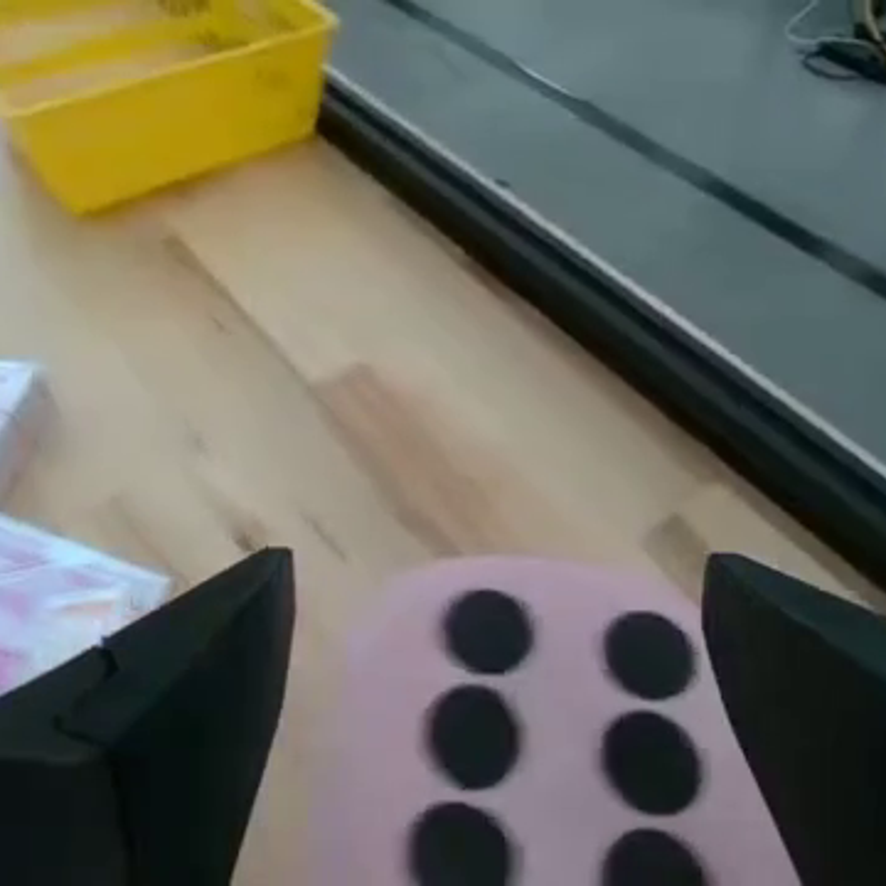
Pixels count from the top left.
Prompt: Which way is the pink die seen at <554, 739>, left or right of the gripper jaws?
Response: The answer is right.

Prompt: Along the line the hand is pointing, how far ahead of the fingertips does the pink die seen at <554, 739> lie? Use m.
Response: The pink die seen at <554, 739> is 0.075 metres ahead.

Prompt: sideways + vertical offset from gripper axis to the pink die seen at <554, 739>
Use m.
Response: Aligning the claw with the pink die seen at <554, 739> in the tool frame takes 0.023 metres to the right and 0.092 metres down.

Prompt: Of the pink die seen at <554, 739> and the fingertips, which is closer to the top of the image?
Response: The fingertips are nearer the top of the image than the pink die seen at <554, 739>.

